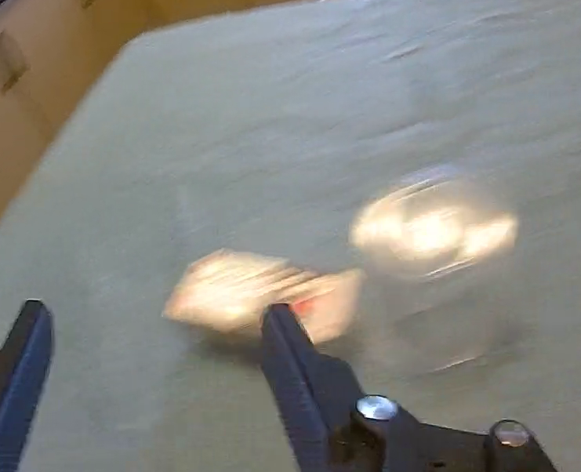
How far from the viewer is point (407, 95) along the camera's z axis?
34.4 centimetres

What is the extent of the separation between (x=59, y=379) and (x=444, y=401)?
20.7cm

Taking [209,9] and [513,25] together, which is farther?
[209,9]

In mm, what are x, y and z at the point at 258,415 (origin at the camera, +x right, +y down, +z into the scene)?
(-11, 85, 217)

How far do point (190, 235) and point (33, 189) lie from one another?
18.2cm

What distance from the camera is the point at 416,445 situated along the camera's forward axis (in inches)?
2.96

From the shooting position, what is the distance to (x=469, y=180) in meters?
0.28

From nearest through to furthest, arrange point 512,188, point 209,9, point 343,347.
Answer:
point 343,347
point 512,188
point 209,9

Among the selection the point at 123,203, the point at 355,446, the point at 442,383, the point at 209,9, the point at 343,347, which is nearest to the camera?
the point at 355,446

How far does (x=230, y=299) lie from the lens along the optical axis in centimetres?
22.1

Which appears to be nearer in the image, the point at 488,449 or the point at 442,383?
the point at 488,449

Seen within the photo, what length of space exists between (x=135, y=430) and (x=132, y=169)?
21.3cm

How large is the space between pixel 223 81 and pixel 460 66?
21.0cm

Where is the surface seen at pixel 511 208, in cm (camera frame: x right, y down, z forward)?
(13.1, -1.2, 25.9)

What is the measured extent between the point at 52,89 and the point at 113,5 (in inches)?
17.22

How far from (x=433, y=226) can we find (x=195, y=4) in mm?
1581

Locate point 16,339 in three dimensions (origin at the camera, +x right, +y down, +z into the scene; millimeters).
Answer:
(-55, 23, 87)

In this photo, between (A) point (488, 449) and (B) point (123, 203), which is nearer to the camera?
(A) point (488, 449)

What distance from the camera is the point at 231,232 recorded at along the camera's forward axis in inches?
11.71

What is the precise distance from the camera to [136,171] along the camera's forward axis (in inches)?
14.15

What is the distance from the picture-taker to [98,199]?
34.7 cm

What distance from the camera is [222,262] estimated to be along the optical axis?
0.24 meters

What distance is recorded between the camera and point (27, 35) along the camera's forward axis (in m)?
1.03
